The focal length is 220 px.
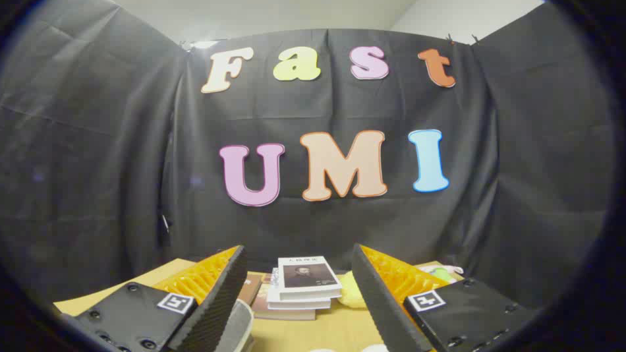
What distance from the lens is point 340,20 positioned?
206.7 cm

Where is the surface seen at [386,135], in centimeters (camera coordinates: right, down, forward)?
(33.9, -21.0, 93.7)

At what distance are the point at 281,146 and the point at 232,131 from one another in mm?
268

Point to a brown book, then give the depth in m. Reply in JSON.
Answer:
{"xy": [254, 289], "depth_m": 0.579}

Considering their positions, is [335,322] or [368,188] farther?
[368,188]

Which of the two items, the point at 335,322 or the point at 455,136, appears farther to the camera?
the point at 455,136

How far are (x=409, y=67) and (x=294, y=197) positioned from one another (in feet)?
3.21

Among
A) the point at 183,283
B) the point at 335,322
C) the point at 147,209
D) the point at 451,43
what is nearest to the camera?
the point at 183,283

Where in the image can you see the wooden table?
(310,333)

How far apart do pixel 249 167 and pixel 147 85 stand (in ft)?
2.55

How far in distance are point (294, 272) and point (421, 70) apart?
1.23 metres

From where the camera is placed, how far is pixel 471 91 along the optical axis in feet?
2.84

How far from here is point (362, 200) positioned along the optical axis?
0.92 meters

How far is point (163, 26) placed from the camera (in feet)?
5.22

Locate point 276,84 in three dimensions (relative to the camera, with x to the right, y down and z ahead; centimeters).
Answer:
(-18.2, -52.7, 99.0)

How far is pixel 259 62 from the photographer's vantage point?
1.01 metres

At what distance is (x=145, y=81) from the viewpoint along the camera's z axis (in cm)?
76.5

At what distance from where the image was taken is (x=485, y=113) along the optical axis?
834mm

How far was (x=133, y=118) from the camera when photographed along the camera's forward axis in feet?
2.41
